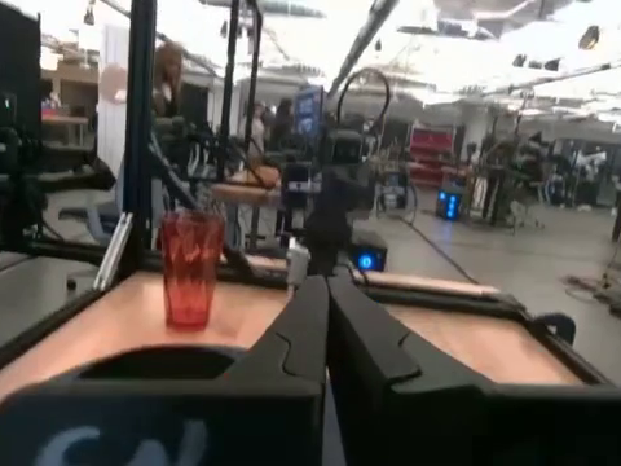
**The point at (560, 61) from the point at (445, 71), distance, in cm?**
~122.8cm

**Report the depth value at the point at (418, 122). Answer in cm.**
About 510.2cm from the camera.

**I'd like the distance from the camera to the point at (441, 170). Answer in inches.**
Estimated at 205.0in.

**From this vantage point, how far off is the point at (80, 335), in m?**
The point at (80, 335) sits about 0.540m away.

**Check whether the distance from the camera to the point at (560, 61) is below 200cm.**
no

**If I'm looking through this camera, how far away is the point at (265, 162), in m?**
Roughly 2.351m.

